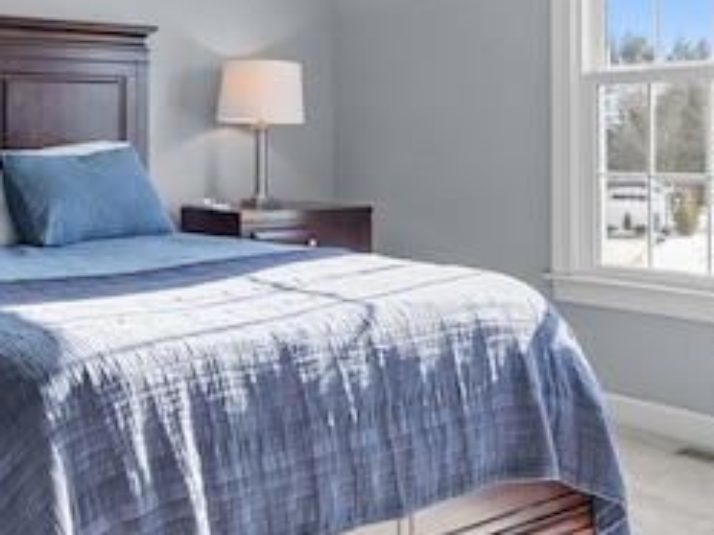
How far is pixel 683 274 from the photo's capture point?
4030 millimetres

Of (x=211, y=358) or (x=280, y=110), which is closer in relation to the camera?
(x=211, y=358)

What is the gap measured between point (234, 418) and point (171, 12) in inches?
114

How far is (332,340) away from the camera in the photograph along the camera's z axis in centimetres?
218

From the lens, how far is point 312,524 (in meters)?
2.13

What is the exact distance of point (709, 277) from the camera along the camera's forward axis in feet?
13.0

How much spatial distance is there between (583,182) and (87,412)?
2.86 m

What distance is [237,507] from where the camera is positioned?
200 cm

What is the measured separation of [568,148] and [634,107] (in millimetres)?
285

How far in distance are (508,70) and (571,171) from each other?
20.3 inches

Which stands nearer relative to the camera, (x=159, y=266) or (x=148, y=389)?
(x=148, y=389)

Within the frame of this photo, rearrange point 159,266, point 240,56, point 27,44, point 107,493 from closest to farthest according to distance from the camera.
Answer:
1. point 107,493
2. point 159,266
3. point 27,44
4. point 240,56

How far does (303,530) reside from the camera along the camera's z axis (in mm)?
2118

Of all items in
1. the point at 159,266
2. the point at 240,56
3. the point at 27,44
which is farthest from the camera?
the point at 240,56

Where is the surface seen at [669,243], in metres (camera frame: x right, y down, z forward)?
(1.13, -0.11, 4.09)

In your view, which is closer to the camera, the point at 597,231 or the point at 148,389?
the point at 148,389

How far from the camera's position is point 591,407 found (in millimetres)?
2691

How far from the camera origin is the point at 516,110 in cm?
439

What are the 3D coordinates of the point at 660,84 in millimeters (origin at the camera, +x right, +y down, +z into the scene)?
(1114, -698, 4045)

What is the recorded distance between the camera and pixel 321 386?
2.14 m

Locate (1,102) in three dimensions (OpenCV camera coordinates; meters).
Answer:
(-1.38, -0.64, 3.81)

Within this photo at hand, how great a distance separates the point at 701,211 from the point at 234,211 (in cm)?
174

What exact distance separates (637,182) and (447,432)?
2.08 metres
